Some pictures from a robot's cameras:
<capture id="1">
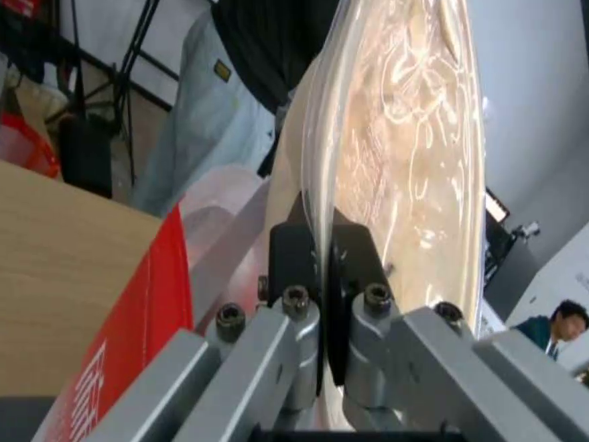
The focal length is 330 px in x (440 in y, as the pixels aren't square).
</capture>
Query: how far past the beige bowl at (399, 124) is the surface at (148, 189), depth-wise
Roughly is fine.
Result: about 98 cm
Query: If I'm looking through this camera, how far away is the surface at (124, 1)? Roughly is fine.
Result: about 223 cm
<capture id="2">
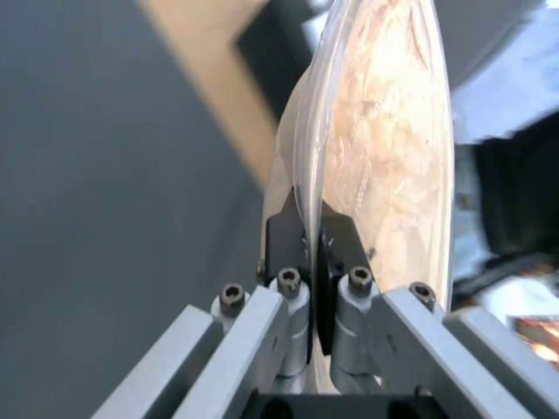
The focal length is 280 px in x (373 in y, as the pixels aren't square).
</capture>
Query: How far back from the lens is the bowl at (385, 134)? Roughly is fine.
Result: about 17 cm
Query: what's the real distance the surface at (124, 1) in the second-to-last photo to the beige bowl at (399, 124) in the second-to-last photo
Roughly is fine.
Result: about 264 cm
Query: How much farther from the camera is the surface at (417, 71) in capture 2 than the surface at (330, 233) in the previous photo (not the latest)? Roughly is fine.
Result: 5 cm
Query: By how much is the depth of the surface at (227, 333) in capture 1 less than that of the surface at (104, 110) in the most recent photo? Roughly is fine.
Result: 15 cm
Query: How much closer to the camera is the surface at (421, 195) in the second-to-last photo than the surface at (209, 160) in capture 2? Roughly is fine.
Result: 13 cm
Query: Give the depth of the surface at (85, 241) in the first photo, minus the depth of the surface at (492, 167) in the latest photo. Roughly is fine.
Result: -60 cm
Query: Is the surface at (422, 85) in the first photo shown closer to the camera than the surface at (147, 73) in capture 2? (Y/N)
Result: Y
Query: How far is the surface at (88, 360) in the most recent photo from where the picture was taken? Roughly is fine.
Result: about 19 cm
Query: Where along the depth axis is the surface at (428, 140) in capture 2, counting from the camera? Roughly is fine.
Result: about 18 cm
